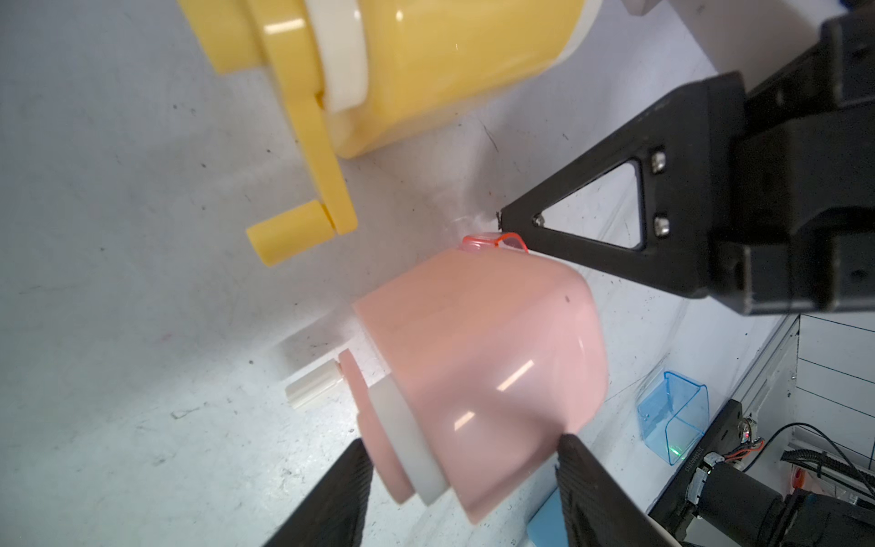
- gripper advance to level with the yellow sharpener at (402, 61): 0.6 centimetres
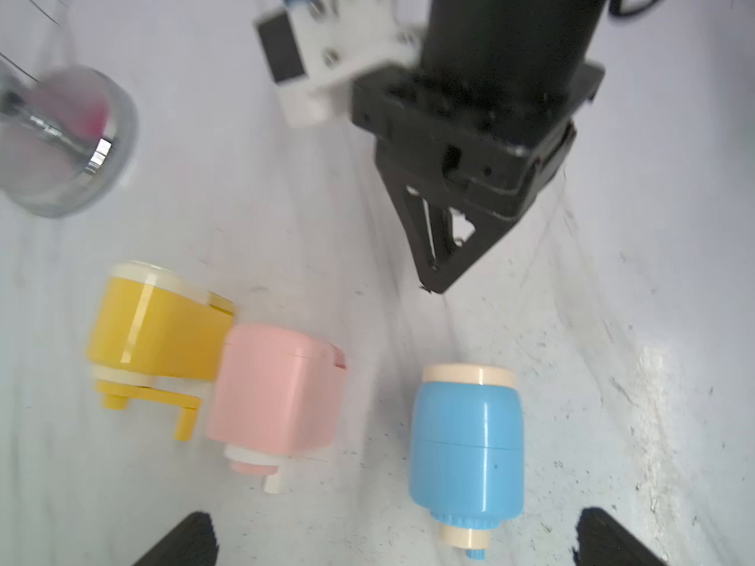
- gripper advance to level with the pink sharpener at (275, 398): 9.9 centimetres
